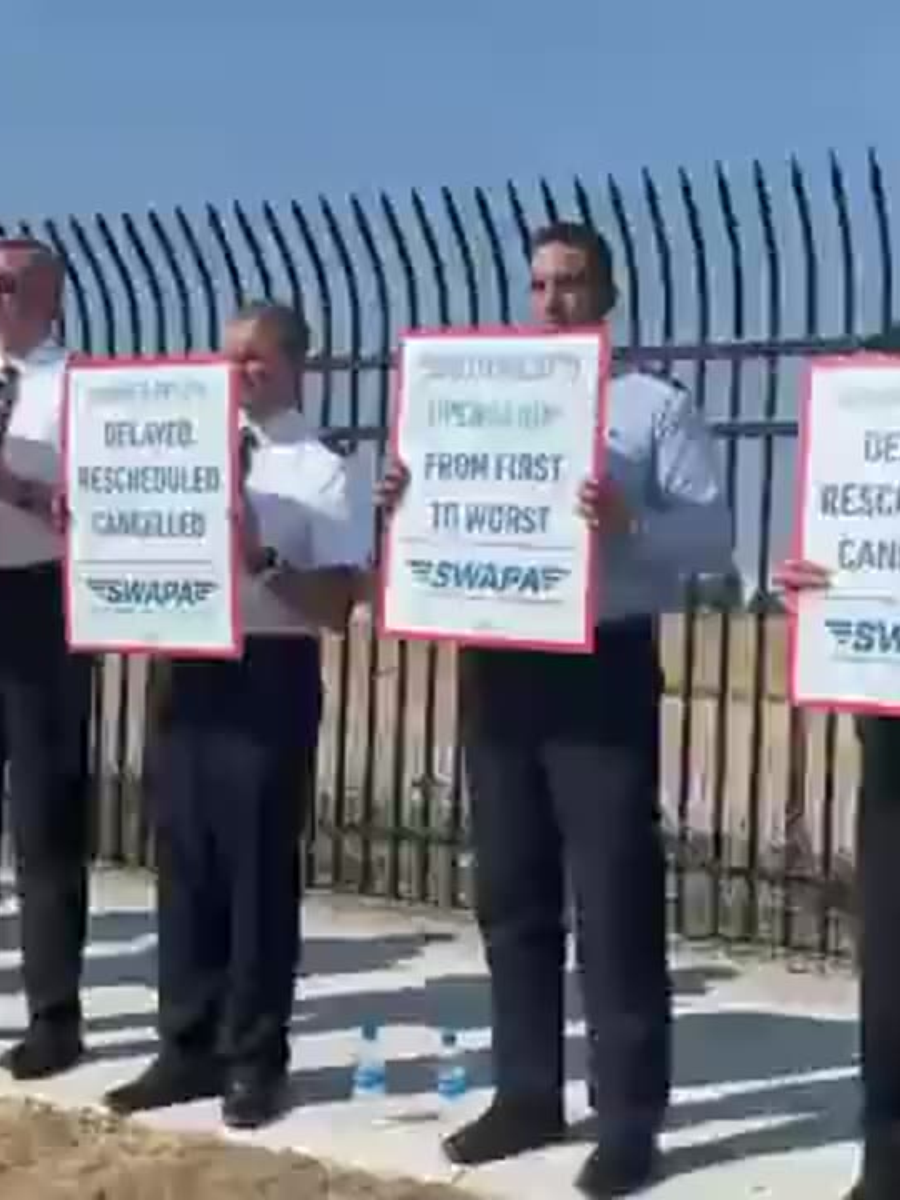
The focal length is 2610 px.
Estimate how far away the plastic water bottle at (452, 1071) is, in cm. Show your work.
Edge pixels: (452, 1029), (450, 1104)
Actual size ~ 18.6 cm
Apparent size = sqrt((452 - 450)**2 + (1104 - 1029)**2) = 75 px
Depth = focal length * actual size / apparent size = 2610 * 18.6 / 75 = 647.3 cm
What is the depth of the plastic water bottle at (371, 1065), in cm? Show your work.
Edge pixels: (368, 1022), (368, 1098)
Actual size ~ 19.1 cm
Apparent size = 1098 - 1022 = 76 px
Depth = focal length * actual size / apparent size = 2610 * 19.1 / 76 = 655.9 cm
